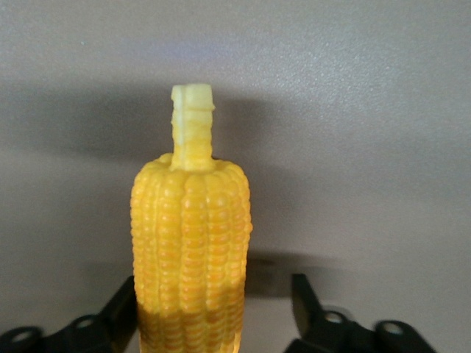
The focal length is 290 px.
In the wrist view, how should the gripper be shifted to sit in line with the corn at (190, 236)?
0.6 cm to the left; 4.6 cm up.
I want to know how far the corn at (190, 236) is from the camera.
10.1 cm.
